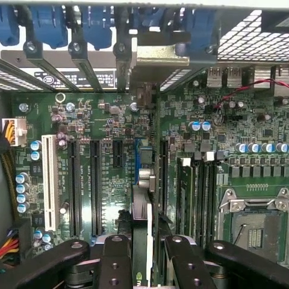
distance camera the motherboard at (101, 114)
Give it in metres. approx. 0.216m
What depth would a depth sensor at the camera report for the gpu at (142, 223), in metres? approx. 0.130m
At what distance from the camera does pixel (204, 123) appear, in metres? approx. 0.217m
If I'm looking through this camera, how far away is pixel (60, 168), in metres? approx. 0.215m
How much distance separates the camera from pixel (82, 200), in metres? approx. 0.219m
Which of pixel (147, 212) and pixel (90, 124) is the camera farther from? pixel (90, 124)
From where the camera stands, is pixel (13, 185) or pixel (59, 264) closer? pixel (59, 264)
